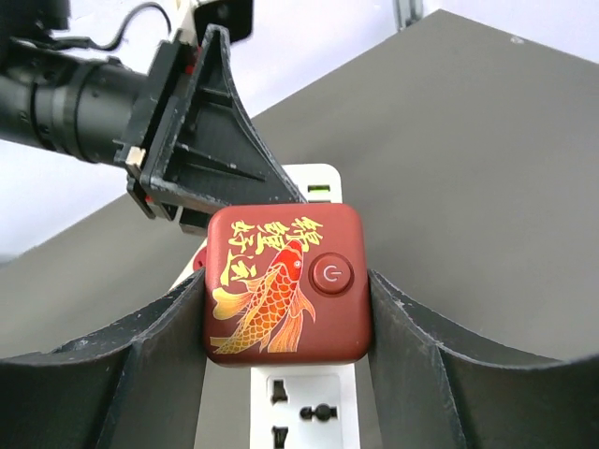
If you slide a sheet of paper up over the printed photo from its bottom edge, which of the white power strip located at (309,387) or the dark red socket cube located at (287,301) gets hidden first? the white power strip
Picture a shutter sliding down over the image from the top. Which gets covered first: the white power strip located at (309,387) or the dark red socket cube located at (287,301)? the dark red socket cube
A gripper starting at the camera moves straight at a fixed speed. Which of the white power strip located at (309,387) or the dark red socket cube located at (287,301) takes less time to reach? the dark red socket cube
